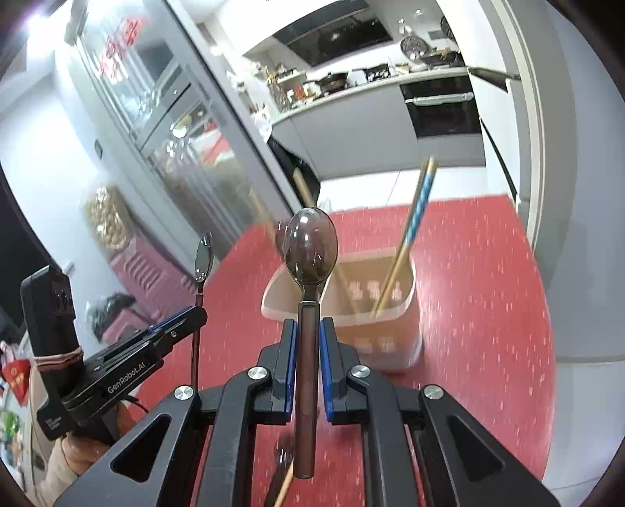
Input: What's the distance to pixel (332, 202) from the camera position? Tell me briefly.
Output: Somewhere near 1.92 metres.
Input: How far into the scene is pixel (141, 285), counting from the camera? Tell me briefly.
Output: 1.27 metres from the camera.
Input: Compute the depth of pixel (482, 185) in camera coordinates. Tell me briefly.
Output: 1.25 metres, roughly.
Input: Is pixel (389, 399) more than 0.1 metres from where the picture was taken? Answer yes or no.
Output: No.
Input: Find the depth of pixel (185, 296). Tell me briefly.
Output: Approximately 1.52 metres.
